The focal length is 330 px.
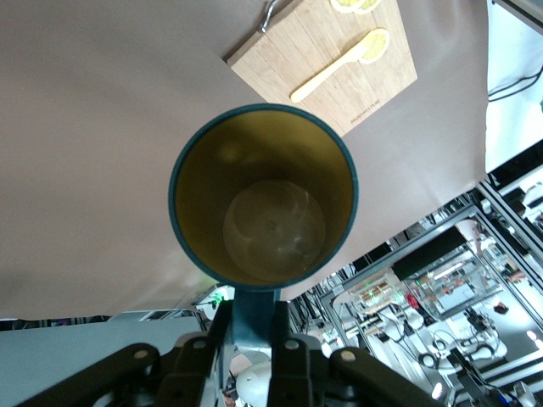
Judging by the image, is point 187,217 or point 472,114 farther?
point 472,114

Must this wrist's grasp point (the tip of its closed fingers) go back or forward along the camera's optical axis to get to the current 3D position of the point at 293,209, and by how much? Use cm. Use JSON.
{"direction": "forward", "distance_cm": 2.0}

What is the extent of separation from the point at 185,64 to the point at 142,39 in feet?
0.20

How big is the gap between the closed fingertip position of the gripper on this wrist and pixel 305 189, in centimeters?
8.0

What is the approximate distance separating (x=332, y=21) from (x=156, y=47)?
24.3cm

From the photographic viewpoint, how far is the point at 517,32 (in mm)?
689

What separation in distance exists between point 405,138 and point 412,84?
20.3 cm

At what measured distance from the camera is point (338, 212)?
6.03 inches

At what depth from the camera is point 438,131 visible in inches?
35.70

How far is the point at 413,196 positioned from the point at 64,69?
3.874 feet

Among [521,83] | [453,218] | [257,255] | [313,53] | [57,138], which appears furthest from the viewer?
[453,218]

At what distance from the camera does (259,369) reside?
102.4 cm

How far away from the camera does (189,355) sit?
0.361 ft

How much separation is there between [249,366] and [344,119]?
2.691 ft

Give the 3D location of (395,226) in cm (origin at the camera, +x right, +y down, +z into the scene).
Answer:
(56.1, 9.1, 151.3)

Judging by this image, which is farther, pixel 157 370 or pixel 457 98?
pixel 457 98

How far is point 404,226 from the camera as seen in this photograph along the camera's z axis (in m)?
1.57

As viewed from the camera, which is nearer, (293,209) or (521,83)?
(293,209)

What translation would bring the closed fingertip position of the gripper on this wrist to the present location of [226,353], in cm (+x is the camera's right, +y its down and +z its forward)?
(-0.9, -0.2, -2.9)

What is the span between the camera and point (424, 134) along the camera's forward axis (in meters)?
0.89

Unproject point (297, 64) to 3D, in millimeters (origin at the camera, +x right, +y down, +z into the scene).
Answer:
(35, -217, 499)

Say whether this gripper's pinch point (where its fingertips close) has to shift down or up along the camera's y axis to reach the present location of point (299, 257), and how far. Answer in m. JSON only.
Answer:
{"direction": "up", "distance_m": 0.036}

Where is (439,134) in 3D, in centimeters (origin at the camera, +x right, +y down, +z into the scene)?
(46.6, -20.6, 92.4)

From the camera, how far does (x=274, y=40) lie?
44.8 centimetres

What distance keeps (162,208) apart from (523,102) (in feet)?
3.54

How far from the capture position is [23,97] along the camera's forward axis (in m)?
0.39

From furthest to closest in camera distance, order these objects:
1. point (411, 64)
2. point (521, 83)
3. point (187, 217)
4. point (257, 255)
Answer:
point (521, 83) → point (411, 64) → point (257, 255) → point (187, 217)
